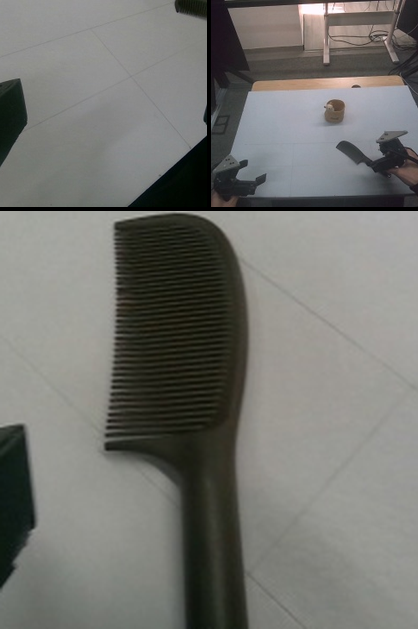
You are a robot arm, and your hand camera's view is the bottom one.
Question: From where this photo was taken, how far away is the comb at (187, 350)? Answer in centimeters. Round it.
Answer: approximately 18 centimeters

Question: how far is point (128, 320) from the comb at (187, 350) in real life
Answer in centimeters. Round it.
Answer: approximately 3 centimeters

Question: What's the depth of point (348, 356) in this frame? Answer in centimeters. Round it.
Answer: approximately 18 centimeters

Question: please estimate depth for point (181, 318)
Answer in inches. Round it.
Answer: approximately 7 inches

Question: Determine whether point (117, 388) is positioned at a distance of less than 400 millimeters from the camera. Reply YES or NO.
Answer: YES

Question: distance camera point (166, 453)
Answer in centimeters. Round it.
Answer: approximately 16 centimeters

